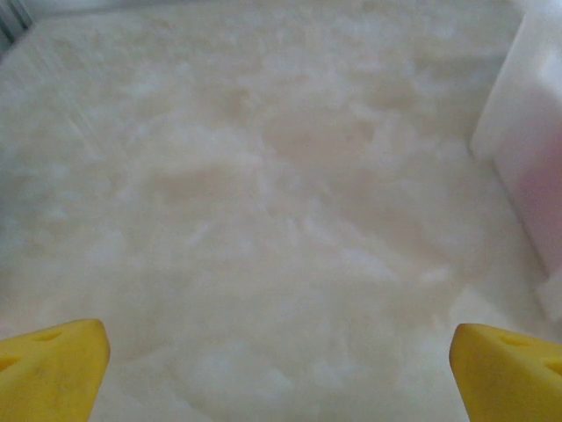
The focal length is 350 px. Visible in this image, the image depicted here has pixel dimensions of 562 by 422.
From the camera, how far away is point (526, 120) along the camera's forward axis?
154mm

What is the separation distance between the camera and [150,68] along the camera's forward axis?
29.6cm

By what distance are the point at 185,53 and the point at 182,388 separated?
0.901ft

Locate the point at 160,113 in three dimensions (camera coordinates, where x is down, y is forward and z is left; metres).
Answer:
(-0.074, 0.253, 0.085)

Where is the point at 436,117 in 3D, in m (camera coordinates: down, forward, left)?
(-0.062, 0.220, -0.103)

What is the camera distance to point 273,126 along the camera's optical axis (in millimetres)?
231

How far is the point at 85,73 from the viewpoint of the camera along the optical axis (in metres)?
0.304

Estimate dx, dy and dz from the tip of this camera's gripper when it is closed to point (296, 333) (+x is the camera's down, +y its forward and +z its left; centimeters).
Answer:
(1.7, 5.3, -0.8)

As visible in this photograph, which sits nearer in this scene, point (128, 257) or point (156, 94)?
point (128, 257)

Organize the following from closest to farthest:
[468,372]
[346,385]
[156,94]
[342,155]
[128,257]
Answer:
[468,372]
[346,385]
[128,257]
[342,155]
[156,94]

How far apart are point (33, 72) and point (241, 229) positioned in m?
0.281

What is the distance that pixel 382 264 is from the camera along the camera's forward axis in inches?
6.38

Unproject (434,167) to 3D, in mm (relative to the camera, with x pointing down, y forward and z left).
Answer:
(-26, 194, -90)

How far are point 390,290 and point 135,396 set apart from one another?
0.116m

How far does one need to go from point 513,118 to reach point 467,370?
13.1cm

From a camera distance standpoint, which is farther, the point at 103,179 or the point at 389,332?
the point at 103,179

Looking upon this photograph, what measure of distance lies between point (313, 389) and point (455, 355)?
60 millimetres

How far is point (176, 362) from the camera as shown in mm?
144

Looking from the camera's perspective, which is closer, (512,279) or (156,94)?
(512,279)

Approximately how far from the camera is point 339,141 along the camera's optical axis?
216mm

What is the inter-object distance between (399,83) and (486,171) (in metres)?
0.094

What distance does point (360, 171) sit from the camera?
0.198m

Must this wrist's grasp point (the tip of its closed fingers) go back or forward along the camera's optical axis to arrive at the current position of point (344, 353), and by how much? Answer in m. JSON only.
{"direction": "forward", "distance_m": 0.046}

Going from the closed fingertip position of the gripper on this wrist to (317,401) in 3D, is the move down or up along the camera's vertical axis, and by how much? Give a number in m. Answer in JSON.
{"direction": "down", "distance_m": 0.037}

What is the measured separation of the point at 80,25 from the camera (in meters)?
0.370

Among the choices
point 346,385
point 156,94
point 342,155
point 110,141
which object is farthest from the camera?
point 156,94

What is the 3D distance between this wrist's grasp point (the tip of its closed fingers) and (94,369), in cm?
4.8
